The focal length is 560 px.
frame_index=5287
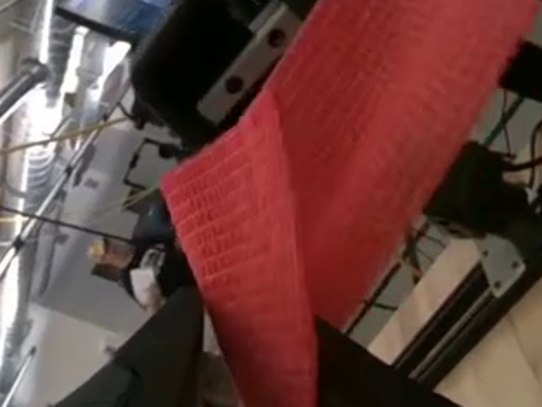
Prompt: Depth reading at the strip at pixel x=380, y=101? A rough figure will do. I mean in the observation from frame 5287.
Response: approx. 0.1 meters

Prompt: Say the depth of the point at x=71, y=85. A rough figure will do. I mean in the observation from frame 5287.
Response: approx. 4.7 meters

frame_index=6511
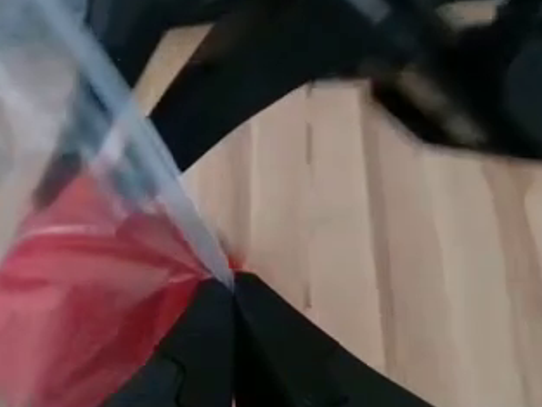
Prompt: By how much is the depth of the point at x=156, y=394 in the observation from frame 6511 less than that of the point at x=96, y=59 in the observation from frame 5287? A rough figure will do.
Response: 4.7 meters

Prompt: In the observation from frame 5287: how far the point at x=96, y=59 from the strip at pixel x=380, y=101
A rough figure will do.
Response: approx. 5.1 meters

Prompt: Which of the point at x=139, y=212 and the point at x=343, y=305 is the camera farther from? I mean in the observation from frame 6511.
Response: the point at x=343, y=305

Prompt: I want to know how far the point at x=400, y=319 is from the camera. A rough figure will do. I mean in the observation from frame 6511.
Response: approx. 0.4 meters

